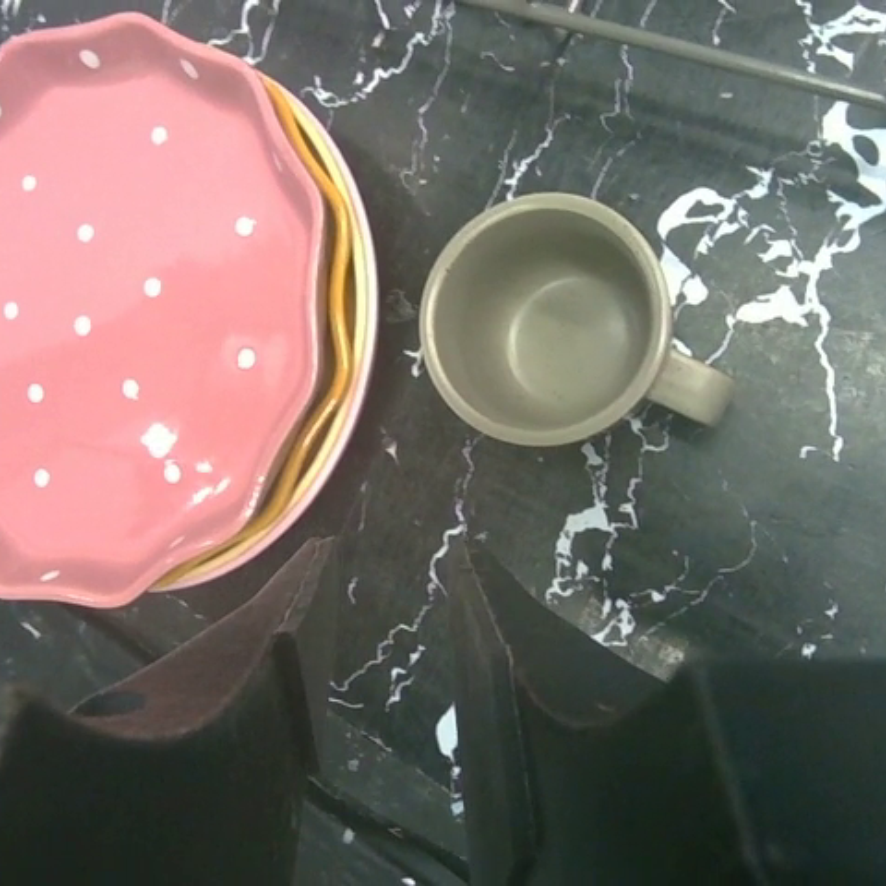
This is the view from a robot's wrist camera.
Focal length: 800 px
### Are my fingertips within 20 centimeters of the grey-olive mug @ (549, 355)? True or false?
True

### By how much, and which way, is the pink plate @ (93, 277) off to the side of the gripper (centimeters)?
Close to 9.8 centimeters to the left.

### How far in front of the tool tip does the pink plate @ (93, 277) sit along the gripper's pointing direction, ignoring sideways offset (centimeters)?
14.4 centimeters along the approach axis.

